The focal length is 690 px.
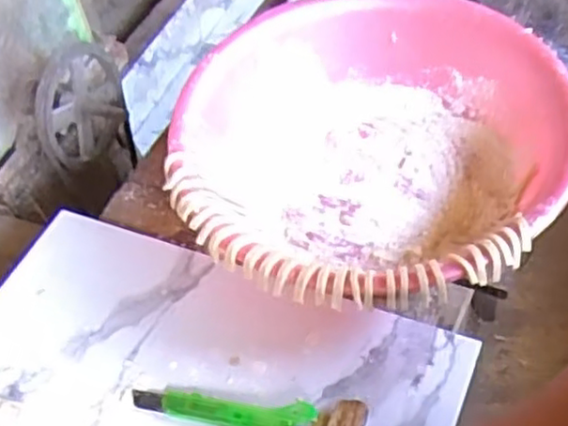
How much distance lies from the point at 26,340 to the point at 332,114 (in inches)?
17.10

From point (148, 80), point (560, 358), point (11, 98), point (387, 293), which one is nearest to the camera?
point (387, 293)

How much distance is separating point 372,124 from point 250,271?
1.046 feet

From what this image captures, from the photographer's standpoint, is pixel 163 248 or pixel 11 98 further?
pixel 11 98

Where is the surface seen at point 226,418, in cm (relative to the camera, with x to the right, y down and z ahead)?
(-5.1, 18.7, 62.9)

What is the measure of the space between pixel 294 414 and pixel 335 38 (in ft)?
1.533

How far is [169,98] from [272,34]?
4.526ft

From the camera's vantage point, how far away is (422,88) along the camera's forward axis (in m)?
0.872

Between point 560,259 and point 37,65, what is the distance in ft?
4.264

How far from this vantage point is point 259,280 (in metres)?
0.624

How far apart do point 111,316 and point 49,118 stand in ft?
1.552

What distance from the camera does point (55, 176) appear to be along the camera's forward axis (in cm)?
116.2

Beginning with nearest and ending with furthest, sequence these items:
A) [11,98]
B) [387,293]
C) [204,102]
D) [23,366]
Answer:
[387,293] → [23,366] → [204,102] → [11,98]

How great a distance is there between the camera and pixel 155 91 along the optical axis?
2.120m

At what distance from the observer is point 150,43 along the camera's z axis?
2.063 meters

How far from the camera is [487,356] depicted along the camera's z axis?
155.9 cm

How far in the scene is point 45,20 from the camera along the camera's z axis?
117.0cm

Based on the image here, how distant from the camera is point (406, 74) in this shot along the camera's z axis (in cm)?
86.8

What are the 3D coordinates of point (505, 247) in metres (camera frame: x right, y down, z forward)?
(0.196, 0.030, 0.596)

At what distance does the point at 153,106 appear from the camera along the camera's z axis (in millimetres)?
2122

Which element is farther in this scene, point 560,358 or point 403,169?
point 560,358

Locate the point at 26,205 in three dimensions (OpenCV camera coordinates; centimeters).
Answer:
(-40.7, -1.0, 115.5)

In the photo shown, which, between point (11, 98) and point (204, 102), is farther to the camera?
point (11, 98)
